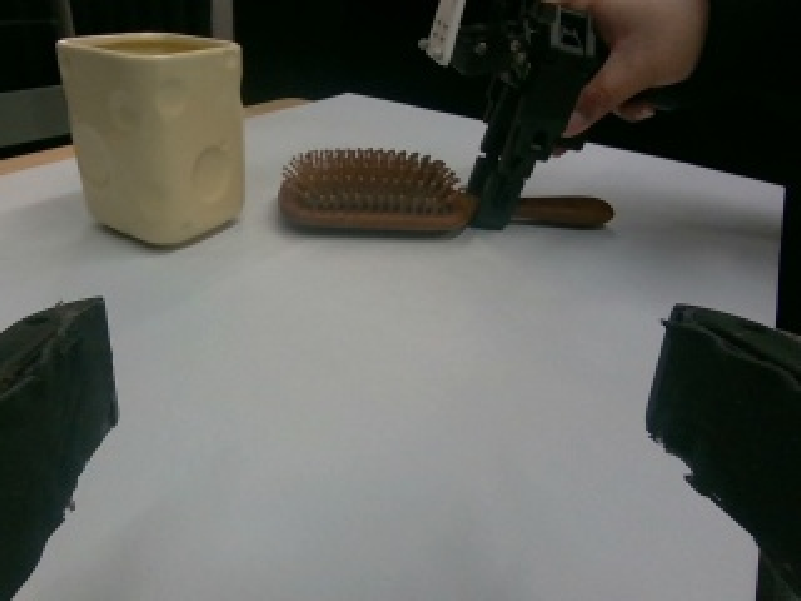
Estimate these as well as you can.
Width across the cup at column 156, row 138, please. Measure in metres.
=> around 0.099 metres
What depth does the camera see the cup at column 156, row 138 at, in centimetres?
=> around 29.1 centimetres
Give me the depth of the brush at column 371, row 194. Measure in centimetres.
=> around 36.1 centimetres
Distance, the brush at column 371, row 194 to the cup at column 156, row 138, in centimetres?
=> around 14.0 centimetres
